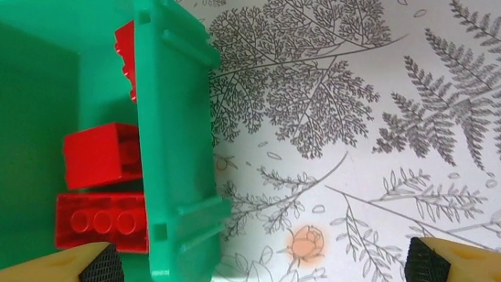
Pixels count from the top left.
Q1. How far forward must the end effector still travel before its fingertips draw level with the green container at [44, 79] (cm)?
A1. Looking down the gripper's axis, the fingertips are behind the green container at [44, 79] by 14.5cm.

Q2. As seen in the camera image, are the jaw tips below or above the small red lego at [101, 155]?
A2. In the camera image, the jaw tips are below the small red lego at [101, 155].

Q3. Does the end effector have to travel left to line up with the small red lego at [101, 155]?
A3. Yes.

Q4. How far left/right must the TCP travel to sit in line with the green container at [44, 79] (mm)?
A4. The lateral move that lines the hand up with the green container at [44, 79] is 136mm left.

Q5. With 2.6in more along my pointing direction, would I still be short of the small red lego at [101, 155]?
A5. Yes.

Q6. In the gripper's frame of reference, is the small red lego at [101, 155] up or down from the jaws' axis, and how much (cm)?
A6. For the arm to point straight at the small red lego at [101, 155], its up/down shift in the end effector's frame is 3.2cm down.

